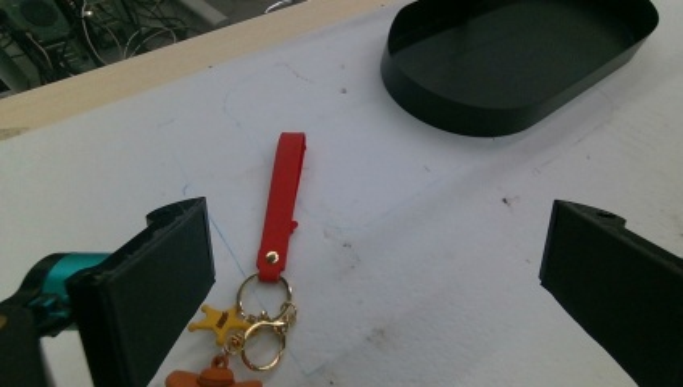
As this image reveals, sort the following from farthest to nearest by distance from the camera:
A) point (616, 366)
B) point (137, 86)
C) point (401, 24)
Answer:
point (401, 24)
point (137, 86)
point (616, 366)

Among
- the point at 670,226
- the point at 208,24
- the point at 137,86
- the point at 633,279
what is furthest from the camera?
the point at 208,24

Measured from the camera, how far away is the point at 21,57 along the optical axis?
1079 mm

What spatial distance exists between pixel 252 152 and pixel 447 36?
0.23 metres

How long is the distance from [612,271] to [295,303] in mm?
153

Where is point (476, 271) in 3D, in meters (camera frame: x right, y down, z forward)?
(0.080, 0.047, 0.209)

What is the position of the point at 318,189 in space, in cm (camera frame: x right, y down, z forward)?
(-1.6, -0.3, 23.8)

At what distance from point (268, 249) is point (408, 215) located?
9.2 cm

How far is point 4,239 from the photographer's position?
0.21 meters

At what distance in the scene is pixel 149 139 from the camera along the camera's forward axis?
0.849ft

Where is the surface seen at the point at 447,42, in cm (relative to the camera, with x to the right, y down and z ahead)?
(10.2, -14.7, 33.9)

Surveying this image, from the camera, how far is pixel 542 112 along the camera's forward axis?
0.889 feet

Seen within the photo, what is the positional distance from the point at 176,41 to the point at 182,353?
4.943 feet

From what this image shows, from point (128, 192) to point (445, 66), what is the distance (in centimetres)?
27.6

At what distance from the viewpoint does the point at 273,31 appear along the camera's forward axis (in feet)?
1.13

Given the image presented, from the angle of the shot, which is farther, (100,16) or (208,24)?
(208,24)

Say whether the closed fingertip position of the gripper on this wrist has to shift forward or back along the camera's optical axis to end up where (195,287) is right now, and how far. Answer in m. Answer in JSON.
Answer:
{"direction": "back", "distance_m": 0.032}

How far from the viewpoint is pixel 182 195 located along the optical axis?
0.760 feet

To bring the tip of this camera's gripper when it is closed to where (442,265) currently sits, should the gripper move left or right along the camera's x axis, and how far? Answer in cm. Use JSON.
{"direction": "right", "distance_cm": 5.1}

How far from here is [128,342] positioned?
58 millimetres

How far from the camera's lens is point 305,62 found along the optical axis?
0.32 metres

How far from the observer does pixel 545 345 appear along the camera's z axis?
186 millimetres

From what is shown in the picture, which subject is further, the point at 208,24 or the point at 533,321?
the point at 208,24

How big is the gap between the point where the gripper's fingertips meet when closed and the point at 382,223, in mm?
113

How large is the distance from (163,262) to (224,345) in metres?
0.13

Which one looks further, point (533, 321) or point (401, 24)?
point (401, 24)

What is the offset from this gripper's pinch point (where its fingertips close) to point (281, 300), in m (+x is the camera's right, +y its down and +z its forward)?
(-0.043, 0.052, 0.081)
